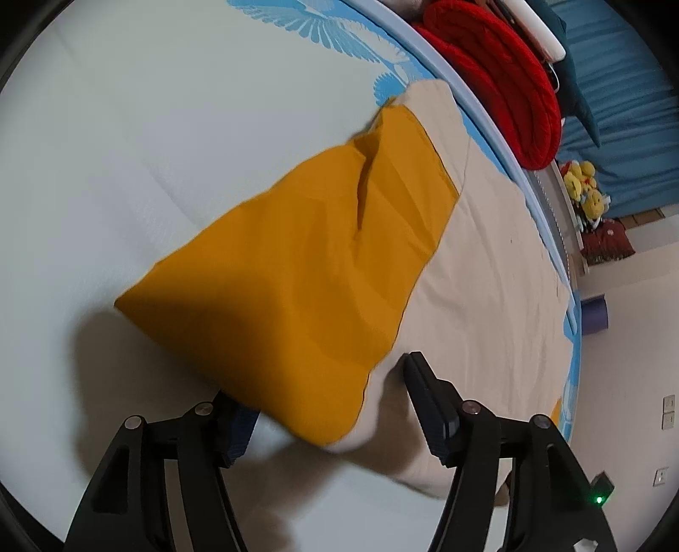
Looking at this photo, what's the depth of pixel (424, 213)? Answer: 5.6 inches.
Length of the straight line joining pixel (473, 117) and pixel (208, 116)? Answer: 22.8 inches.
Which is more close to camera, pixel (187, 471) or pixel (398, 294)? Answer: Pixel (187, 471).
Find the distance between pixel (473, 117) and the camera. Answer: 17.6 inches.
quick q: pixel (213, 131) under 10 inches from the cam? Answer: Yes.
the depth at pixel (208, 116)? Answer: 5.0 inches.
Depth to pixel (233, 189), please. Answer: 5.2 inches.
